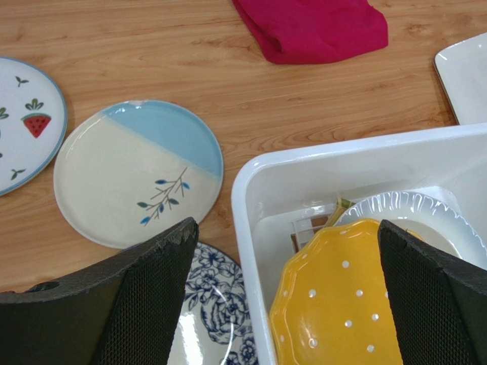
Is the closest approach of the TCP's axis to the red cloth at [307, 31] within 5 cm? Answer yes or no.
No.
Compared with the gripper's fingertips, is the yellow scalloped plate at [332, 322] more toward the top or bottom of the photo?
The yellow scalloped plate at [332, 322] is closer to the bottom edge than the gripper's fingertips.
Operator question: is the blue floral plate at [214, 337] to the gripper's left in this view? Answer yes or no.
Yes.
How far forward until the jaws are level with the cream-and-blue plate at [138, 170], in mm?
The forward offset of the cream-and-blue plate at [138, 170] from the gripper's fingertips along the tool axis is 209 mm.
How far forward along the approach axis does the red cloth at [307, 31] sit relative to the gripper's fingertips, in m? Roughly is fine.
Counting only the direction the gripper points, the red cloth at [307, 31] is ahead of the jaw tips by 0.43 m.
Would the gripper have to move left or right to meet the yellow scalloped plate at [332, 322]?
Relative to the gripper, the yellow scalloped plate at [332, 322] is on the right.
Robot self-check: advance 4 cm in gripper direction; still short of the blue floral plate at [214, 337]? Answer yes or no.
No.
